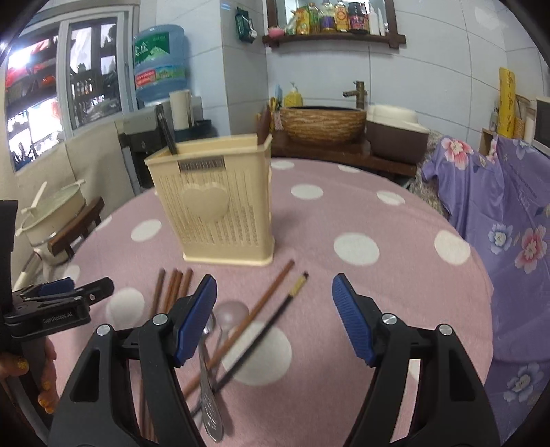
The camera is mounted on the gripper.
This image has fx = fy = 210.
Estimate the distance between the camera and the pink dotted tablecloth at (378, 292). I need it in millimeters. Leave out the unit.
Answer: 224
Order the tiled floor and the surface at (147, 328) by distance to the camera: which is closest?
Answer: No tiled floor visible.
Distance between the surface at (276, 167) and the woven basin at (323, 124) please
I need it in millimeters. Leave out the unit.
Answer: 290
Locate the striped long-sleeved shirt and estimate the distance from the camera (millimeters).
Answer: Not in frame.
The surface at (353, 169) closer than the black chopstick at (266, 329)?
Answer: Nope.
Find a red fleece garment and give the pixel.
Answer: Red fleece garment not visible.
depth from camera for the cream plastic utensil holder
I need it in millimeters. Leave out the unit.
Answer: 228
